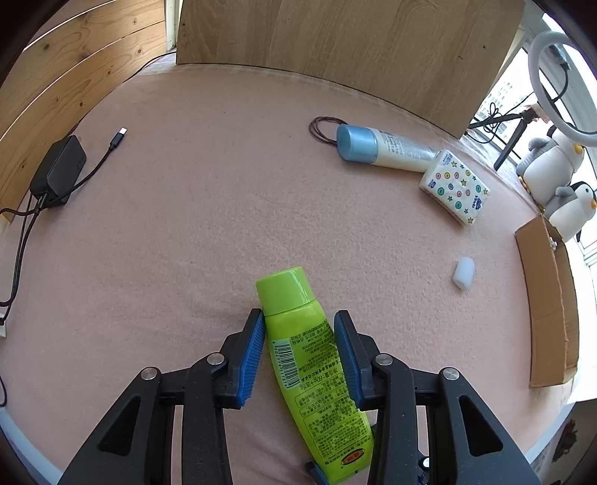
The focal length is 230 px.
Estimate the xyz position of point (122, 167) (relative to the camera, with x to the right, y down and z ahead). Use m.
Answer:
(-0.165, -0.081, 0.156)

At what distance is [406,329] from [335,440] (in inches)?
3.68

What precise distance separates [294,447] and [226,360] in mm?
88

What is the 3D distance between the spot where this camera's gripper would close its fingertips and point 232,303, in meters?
0.041

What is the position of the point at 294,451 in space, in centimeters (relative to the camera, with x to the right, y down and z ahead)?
(-0.3, 12.2, 10.3)

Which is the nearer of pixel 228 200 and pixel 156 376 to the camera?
pixel 156 376

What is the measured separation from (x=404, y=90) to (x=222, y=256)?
1.227ft

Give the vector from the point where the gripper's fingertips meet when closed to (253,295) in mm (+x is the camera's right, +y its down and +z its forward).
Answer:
(-28, -9, 9)

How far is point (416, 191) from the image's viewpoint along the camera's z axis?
214mm

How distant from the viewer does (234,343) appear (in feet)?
0.295

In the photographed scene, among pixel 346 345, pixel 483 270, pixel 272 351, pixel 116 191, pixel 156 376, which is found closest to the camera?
pixel 156 376

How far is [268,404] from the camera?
0.115 meters

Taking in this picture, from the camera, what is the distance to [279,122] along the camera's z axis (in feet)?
0.701

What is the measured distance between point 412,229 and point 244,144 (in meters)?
0.172

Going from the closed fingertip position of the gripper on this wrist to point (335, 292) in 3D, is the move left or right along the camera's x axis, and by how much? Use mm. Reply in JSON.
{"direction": "right", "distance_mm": 24}

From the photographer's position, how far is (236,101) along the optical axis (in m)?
0.219

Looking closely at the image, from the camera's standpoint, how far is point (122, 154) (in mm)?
162

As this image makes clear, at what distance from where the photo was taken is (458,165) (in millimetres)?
185

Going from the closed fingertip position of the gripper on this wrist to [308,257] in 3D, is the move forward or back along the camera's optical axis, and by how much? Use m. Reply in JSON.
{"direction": "forward", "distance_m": 0.028}

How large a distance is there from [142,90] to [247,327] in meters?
0.357

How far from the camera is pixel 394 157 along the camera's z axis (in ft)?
0.650

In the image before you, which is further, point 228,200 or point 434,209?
point 434,209

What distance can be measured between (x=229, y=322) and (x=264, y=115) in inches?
8.25

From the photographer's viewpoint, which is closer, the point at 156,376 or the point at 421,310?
the point at 156,376

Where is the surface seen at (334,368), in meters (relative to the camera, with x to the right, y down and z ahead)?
(0.018, 0.060, 0.109)

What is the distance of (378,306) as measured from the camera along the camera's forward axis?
15.4 cm

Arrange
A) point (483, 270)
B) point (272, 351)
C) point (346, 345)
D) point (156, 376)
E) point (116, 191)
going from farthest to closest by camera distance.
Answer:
point (483, 270) > point (116, 191) > point (272, 351) > point (346, 345) > point (156, 376)
